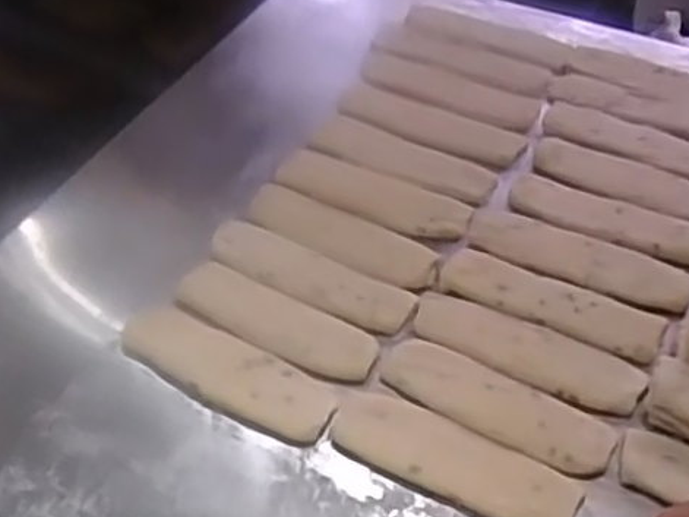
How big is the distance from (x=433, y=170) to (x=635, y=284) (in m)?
0.221

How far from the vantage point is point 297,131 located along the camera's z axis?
40.84 inches

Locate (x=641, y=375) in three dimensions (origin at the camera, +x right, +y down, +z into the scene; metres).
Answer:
(0.229, 0.090, 0.696)

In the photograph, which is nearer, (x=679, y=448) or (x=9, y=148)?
(x=679, y=448)

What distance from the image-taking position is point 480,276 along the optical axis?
2.544ft

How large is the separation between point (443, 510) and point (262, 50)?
1.992 feet

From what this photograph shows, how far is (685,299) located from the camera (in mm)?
749

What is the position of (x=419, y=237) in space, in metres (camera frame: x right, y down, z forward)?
(0.067, -0.018, 0.818)

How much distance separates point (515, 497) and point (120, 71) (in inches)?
55.34

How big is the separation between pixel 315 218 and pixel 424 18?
0.336 metres

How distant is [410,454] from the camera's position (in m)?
0.656

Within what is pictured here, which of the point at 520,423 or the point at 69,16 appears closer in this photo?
the point at 520,423

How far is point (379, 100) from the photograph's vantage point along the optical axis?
3.126 feet

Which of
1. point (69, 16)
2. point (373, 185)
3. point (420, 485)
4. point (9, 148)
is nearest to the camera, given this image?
point (420, 485)

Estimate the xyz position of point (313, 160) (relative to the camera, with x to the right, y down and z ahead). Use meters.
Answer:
(-0.029, -0.095, 0.899)

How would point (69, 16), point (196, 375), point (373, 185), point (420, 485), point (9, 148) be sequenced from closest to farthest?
point (420, 485) < point (196, 375) < point (373, 185) < point (69, 16) < point (9, 148)

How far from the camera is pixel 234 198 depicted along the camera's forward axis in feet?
2.877

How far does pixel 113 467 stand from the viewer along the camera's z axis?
668 millimetres

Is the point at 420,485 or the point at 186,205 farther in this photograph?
the point at 186,205

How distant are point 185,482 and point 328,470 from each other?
0.102m

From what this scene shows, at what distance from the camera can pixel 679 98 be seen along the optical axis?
0.921 m

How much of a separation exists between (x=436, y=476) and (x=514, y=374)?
10.9 cm

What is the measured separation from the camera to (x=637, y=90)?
936 mm
